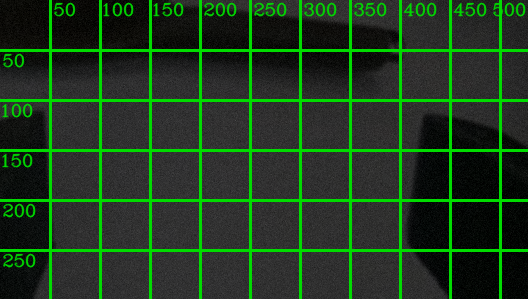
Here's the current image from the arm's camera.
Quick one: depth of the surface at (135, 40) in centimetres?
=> approximately 20.3 centimetres
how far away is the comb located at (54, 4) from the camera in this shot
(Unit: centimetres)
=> approximately 19.7 centimetres
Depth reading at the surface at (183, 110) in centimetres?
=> approximately 21.1 centimetres
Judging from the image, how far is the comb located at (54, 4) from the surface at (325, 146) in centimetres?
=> approximately 11.5 centimetres
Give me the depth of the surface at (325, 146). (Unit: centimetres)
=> approximately 24.2 centimetres
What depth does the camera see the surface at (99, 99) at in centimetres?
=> approximately 19.3 centimetres
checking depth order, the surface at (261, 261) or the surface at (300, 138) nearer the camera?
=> the surface at (261, 261)
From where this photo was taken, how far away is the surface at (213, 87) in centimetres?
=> approximately 22.5 centimetres
